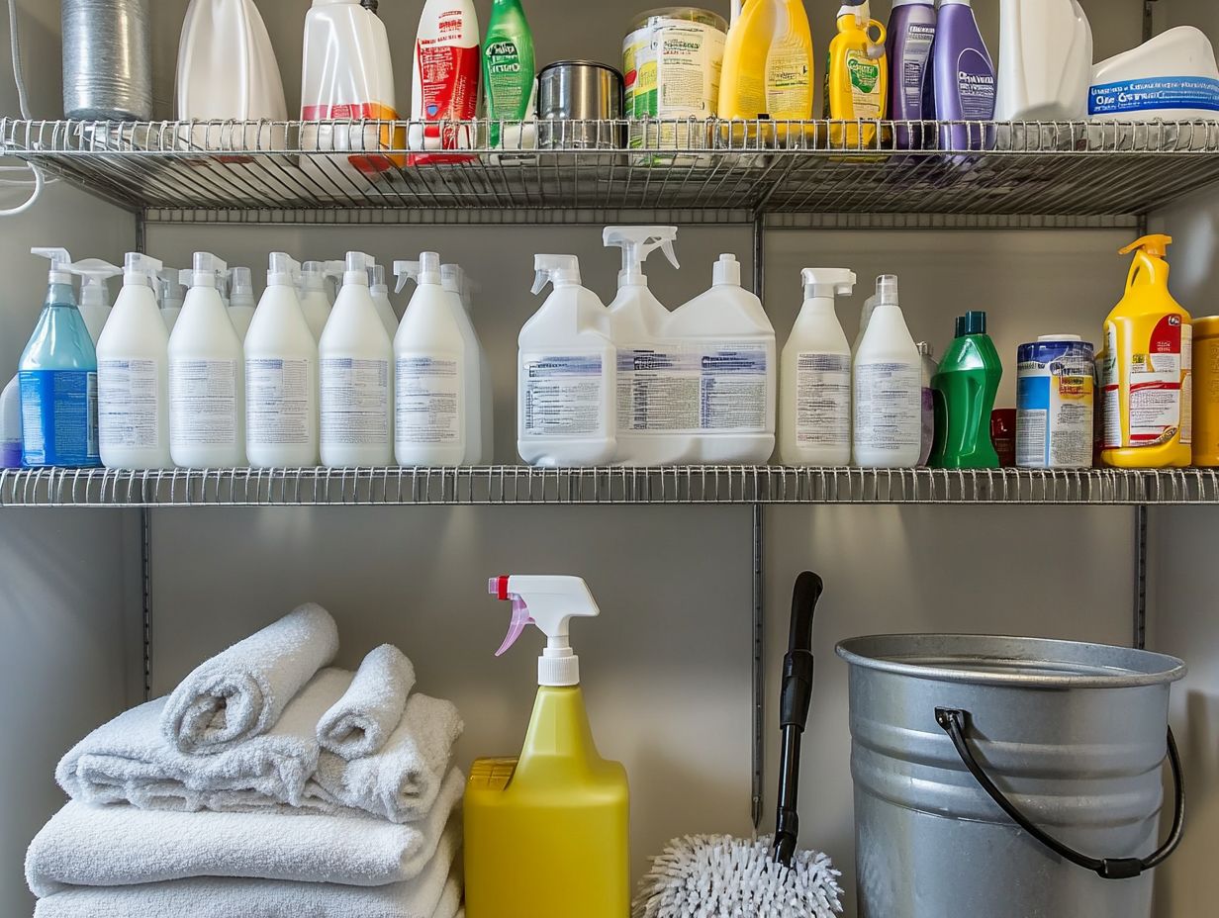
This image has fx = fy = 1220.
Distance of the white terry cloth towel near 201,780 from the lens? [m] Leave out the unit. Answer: 1.17
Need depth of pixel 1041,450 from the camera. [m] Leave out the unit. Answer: 1.26
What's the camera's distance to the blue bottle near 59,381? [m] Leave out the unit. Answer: 1.22
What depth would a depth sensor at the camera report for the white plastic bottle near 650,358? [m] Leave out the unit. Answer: 1.27
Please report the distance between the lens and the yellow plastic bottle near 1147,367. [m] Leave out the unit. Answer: 1.24
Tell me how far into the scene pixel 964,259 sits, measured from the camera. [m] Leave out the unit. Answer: 1.48
